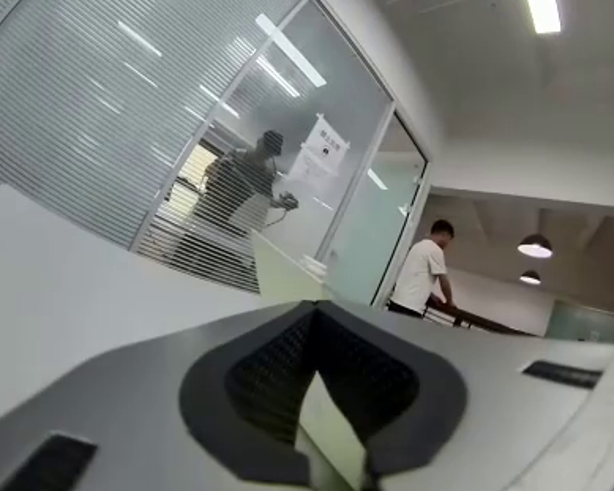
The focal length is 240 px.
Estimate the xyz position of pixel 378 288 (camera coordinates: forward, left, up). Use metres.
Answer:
(2.286, -0.672, -0.421)

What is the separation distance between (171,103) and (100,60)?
0.36 metres

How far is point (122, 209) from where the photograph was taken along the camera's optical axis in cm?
86.4

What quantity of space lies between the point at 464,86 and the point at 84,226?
3.69 meters

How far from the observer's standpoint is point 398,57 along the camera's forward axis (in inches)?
60.59

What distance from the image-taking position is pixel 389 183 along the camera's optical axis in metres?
1.95

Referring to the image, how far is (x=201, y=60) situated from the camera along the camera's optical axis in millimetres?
811

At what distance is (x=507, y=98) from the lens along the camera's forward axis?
73.38 inches

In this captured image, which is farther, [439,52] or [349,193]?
[439,52]

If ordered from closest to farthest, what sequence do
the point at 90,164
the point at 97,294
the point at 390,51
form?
1. the point at 97,294
2. the point at 90,164
3. the point at 390,51

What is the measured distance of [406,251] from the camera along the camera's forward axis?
2.32 meters

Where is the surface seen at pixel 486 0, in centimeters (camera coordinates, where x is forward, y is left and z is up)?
(111.6, -171.7, 210.1)

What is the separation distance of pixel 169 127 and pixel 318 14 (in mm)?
1149

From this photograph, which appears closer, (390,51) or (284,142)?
(284,142)

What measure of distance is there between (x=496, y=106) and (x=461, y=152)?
2.373 feet

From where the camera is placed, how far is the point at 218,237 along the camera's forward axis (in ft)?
3.87

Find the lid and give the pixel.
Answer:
(335, 431)

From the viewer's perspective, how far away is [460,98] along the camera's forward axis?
2274 millimetres
